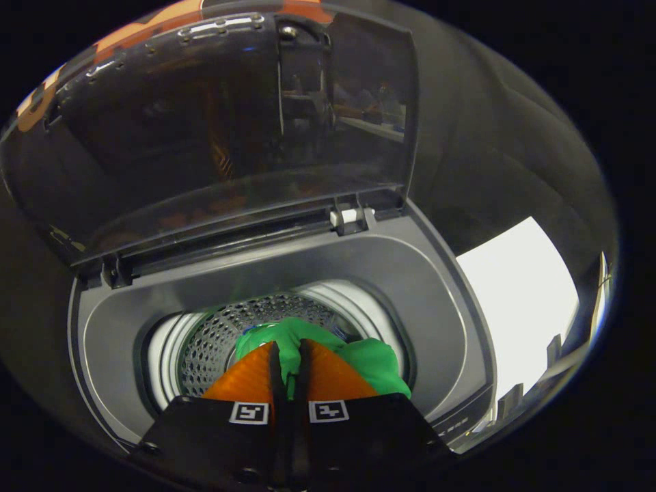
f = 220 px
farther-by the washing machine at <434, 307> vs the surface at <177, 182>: 5.1 centimetres
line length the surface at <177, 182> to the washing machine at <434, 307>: 23.6 centimetres
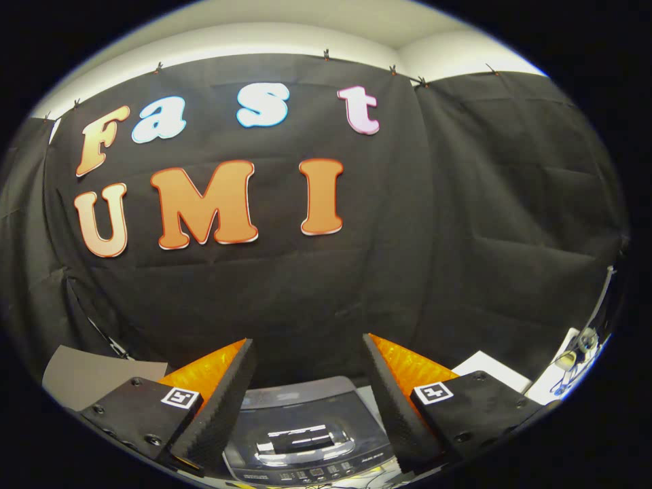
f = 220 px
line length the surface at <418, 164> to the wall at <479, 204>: 35.2 centimetres
